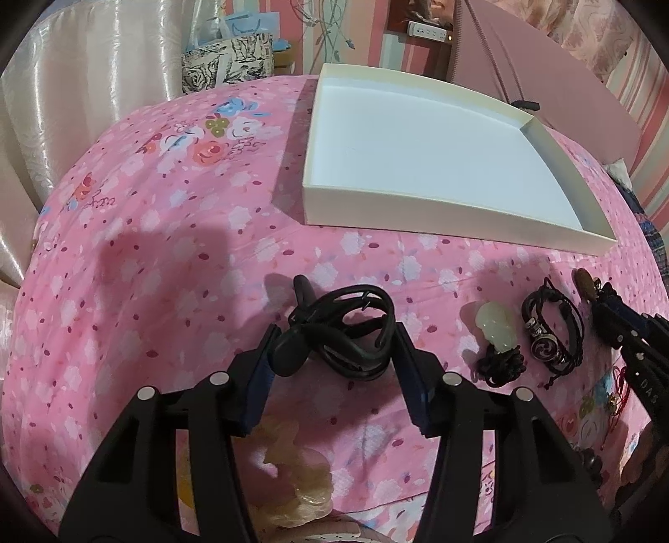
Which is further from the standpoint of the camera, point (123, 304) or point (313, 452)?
point (123, 304)

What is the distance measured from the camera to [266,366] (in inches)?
3.54

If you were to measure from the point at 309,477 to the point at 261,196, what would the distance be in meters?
0.169

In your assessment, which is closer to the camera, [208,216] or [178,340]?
[178,340]

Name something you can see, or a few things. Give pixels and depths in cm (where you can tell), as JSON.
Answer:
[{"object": "dark pendant", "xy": [343, 334]}, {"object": "yellow carved stone", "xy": [292, 480], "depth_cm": 8.8}, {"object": "cream curtain", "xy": [84, 104]}]

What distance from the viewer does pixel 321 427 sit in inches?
4.06

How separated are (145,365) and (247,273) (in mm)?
81

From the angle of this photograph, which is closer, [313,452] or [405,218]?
[313,452]

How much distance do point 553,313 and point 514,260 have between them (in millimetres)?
53

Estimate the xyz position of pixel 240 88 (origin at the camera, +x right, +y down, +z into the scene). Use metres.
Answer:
(-0.120, -0.227, 0.258)

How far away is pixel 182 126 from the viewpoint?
0.205 meters

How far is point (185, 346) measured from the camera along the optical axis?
0.115 meters

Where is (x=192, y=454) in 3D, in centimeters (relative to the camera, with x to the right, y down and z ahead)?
(-3.3, 4.4, 4.2)

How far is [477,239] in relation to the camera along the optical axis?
6.53 inches

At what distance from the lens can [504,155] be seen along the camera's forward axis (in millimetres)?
231

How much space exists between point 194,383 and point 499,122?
448 millimetres

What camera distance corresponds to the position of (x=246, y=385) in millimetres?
72

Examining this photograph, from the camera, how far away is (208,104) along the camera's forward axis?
0.237 m
